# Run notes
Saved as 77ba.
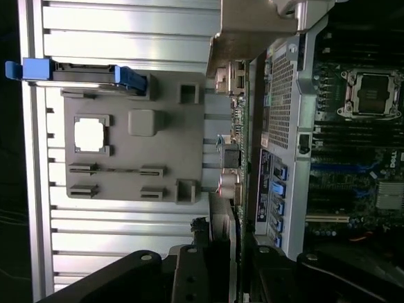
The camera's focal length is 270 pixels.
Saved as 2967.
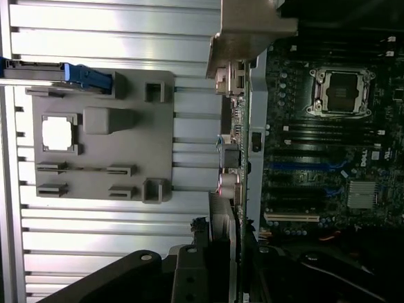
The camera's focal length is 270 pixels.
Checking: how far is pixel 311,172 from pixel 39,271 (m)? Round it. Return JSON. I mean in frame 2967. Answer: {"answer_m": 0.49}
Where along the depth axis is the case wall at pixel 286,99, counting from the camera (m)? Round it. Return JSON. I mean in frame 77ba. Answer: {"answer_m": 0.31}
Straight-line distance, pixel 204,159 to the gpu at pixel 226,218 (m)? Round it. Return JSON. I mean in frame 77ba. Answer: {"answer_m": 0.31}
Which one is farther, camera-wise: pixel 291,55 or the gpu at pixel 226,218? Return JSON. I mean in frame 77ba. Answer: {"answer": "pixel 291,55"}
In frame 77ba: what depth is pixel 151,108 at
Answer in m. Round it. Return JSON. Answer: {"answer_m": 0.43}
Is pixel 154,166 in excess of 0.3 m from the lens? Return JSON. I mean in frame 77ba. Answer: {"answer": true}
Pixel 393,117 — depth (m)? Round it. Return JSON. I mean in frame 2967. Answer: {"answer_m": 0.42}
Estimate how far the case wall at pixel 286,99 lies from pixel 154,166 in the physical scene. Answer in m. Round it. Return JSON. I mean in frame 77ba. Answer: {"answer_m": 0.23}
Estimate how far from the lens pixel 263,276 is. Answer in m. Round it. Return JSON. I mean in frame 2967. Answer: {"answer_m": 0.09}
